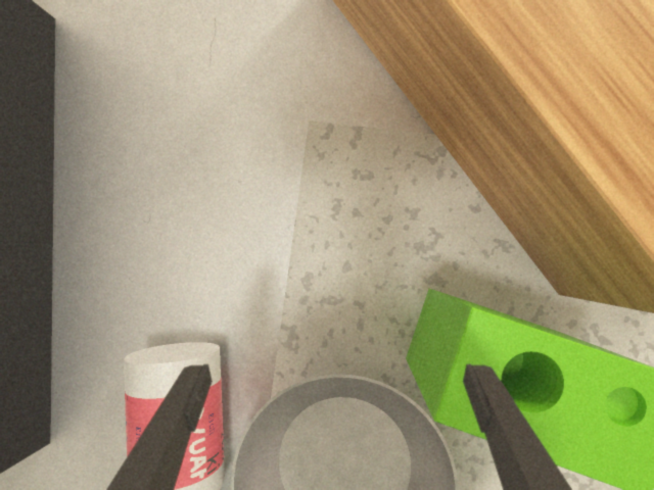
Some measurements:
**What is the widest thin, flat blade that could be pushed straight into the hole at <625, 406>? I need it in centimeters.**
1.2 cm

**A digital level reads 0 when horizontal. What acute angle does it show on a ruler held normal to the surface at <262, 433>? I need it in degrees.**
38°

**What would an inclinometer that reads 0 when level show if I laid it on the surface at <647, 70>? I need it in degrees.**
0°

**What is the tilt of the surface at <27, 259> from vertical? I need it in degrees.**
0°

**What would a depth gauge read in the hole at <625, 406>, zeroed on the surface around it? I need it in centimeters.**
0.4 cm

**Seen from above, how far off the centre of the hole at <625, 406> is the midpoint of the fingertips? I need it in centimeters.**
9.0 cm

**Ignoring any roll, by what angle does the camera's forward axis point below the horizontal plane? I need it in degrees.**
85°

